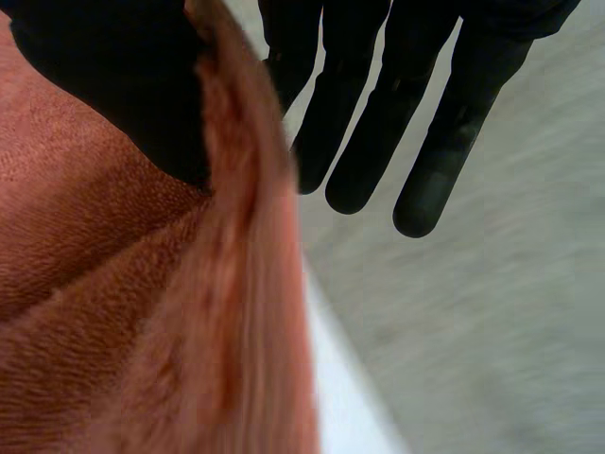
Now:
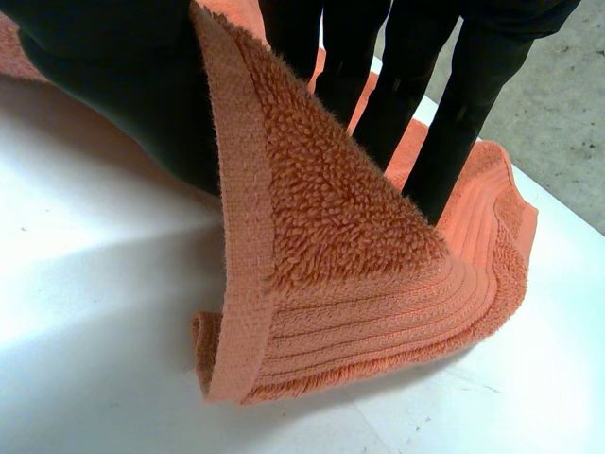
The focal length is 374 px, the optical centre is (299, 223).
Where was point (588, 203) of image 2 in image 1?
[380, 382]
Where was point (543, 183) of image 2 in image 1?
[352, 350]
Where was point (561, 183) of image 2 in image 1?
[366, 356]
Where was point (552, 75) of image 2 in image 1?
[379, 260]
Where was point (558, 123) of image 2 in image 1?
[374, 303]
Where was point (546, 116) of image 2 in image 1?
[367, 293]
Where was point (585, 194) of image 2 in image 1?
[380, 373]
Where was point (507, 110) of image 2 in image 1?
[341, 274]
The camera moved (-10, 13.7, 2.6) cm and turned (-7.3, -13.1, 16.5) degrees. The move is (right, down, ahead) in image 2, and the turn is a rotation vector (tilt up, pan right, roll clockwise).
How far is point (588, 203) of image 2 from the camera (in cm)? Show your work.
Same point in image 1: (380, 382)
Lens distortion: small
Corrected for the turn = (380, 382) rotated by (7.3, 13.1, -16.5) degrees = (508, 298)
Disparity in y = 298 - 203 = 95 px
Pixels from centre = 298 - 223 = 75 px
Depth = (focal length × move down - pixels from centre × move ahead) / disparity = (374 × 13.7 - 75 × 2.6) / 95 = (5123.8 - 195) / 95 = 4928.8 / 95 = 51.9 cm
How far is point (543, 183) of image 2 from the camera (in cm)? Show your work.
Same point in image 1: (352, 350)
Lens distortion: small
Corrected for the turn = (352, 350) rotated by (7.3, 13.1, -16.5) degrees = (469, 273)
Disparity in y = 273 - 183 = 90 px
Pixels from centre = 273 - 223 = 50 px
Depth = (focal length × move down - pixels from centre × move ahead) / disparity = (374 × 13.7 - 50 × 2.6) / 90 = (5123.8 - 130) / 90 = 4993.8 / 90 = 55.5 cm
